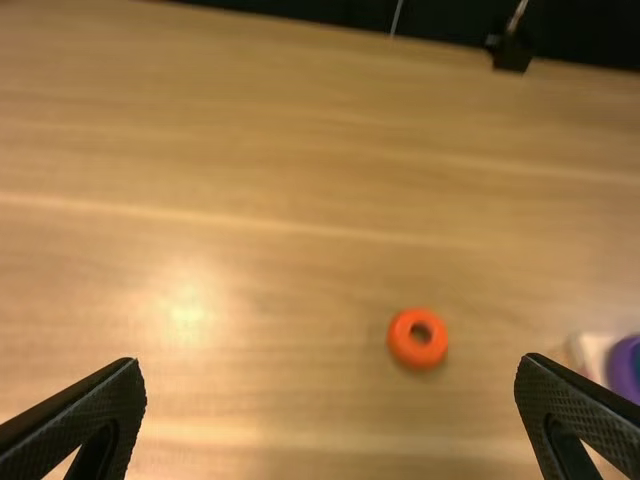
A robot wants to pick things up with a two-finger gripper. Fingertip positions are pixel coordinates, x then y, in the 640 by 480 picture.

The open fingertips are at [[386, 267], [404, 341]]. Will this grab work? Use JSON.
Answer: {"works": false, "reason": "finger_hits_object"}

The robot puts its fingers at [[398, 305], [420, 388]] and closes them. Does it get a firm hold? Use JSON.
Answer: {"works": true}

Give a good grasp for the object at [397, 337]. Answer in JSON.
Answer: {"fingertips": [[379, 312], [447, 376]]}

